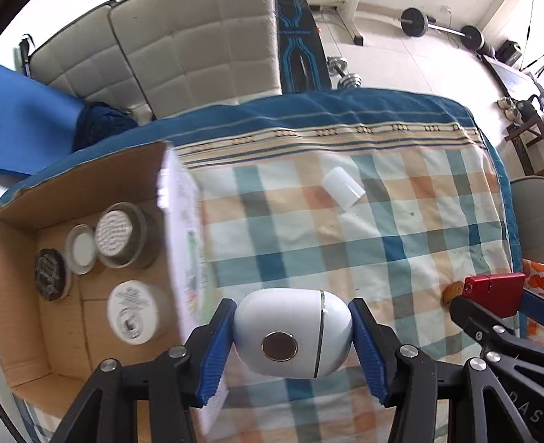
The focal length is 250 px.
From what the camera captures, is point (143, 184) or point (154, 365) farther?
point (143, 184)

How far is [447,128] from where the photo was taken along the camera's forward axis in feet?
0.89

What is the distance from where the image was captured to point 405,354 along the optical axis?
63 millimetres

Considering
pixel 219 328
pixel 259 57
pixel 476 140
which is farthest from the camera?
pixel 259 57

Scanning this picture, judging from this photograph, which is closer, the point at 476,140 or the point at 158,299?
the point at 158,299

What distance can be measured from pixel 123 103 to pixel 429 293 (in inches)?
37.65

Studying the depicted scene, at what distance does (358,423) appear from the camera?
0.21m

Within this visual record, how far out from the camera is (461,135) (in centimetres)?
26.5

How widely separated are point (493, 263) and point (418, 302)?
14.7 cm

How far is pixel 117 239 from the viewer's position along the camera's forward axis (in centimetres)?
21.2

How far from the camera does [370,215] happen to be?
10.75 inches

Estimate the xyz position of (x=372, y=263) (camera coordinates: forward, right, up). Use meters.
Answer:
(0.262, 0.114, -0.047)

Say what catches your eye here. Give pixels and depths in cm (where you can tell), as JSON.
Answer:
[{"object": "white egg-shaped case", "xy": [292, 343], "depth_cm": 9.3}, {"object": "cardboard box", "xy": [15, 287]}, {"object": "blue mat", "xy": [20, 125]}]

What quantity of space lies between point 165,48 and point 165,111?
22.6 centimetres

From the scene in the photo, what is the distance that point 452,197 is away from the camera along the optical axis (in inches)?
10.51

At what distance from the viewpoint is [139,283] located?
222 millimetres

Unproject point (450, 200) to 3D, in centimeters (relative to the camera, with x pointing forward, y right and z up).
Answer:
(26.7, 23.6, 3.3)

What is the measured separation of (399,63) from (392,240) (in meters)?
1.65
